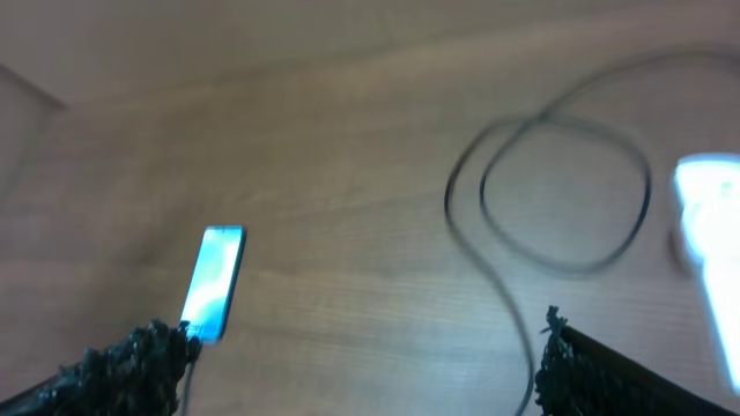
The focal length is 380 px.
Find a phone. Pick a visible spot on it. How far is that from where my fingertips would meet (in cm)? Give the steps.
Where the fingertips would meet: pixel (365, 343), depth ≈ 9.5 cm
Phone: pixel (222, 246), depth ≈ 55.2 cm
Ahead = object depth - fingertip depth = 55.2 - 9.5 = 45.7 cm
Right of the fingertips ≈ -21.2 cm
Down from the fingertips ≈ 2.5 cm
Distance = sqrt(ahead^2 + right^2 + down^2) = sqrt(45.7^2 + (-21.2)^2 + 2.5^2) = 50.4 cm
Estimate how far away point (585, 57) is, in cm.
48.9
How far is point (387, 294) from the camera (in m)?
0.45
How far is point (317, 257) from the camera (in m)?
0.50
